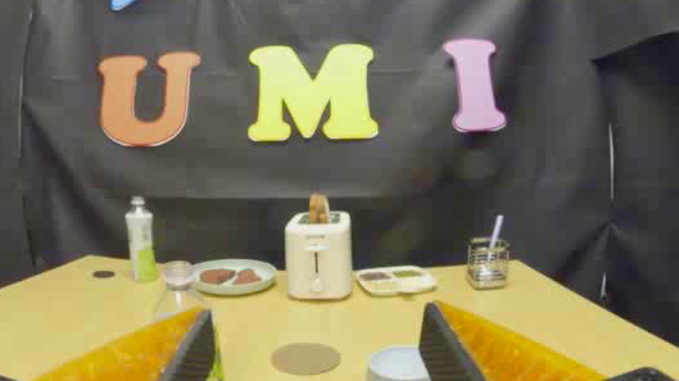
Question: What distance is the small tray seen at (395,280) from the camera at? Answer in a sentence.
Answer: From where the picture was taken, the small tray seen at (395,280) is about 87.3 cm away.

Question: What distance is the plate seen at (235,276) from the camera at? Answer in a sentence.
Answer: From where the picture was taken, the plate seen at (235,276) is about 89.3 cm away.

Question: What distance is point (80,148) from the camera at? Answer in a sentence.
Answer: From where the picture was taken, point (80,148) is about 103.5 cm away.

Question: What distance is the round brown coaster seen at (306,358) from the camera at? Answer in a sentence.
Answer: From where the picture was taken, the round brown coaster seen at (306,358) is about 53.8 cm away.

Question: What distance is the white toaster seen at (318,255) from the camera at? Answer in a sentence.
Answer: From where the picture was taken, the white toaster seen at (318,255) is about 77.8 cm away.

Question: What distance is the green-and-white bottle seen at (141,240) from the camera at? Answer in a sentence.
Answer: From where the picture was taken, the green-and-white bottle seen at (141,240) is about 84.3 cm away.

